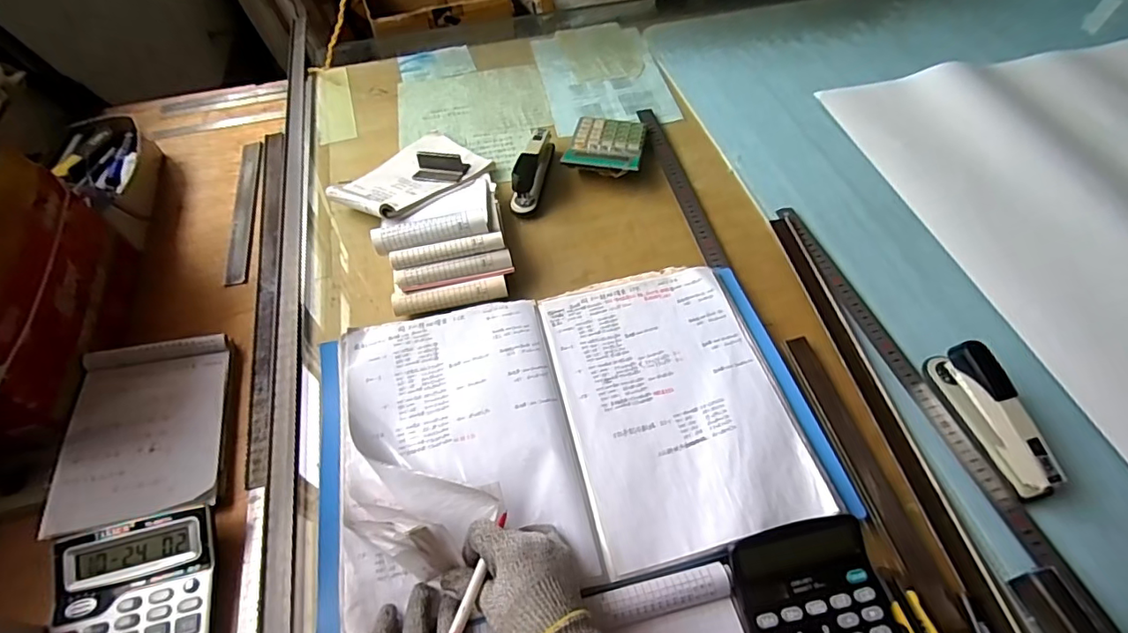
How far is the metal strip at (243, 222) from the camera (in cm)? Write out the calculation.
Edges: (253, 143), (235, 285)
Physical size ≈ 20.8 cm
Size in pixels = sqrt((253 - 235)^2 + (285 - 143)^2) = 143 px
Focal length ≈ 520 px
Distance = focal length * physical size / size in pixels = 520 * 20.8 / 143 = 75.6 cm
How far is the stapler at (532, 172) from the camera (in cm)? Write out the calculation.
Edges: (543, 128), (517, 216)
Physical size ≈ 13.1 cm
Size in pixels = sqrt((543 - 517)^2 + (216 - 128)^2) = 92 px
Distance = focal length * physical size / size in pixels = 520 * 13.1 / 92 = 74.0 cm
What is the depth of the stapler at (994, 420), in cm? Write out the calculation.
Edges: (949, 348), (1053, 491)
Physical size ≈ 17.1 cm
Size in pixels = sqrt((1053 - 949)^2 + (491 - 348)^2) = 177 px
Distance = focal length * physical size / size in pixels = 520 * 17.1 / 177 = 50.2 cm
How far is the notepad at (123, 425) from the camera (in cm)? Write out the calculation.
Edges: (224, 335), (39, 539)
Physical size ≈ 27.8 cm
Size in pixels = sqrt((224 - 39)^2 + (539 - 335)^2) = 275 px
Distance = focal length * physical size / size in pixels = 520 * 27.8 / 275 = 52.6 cm
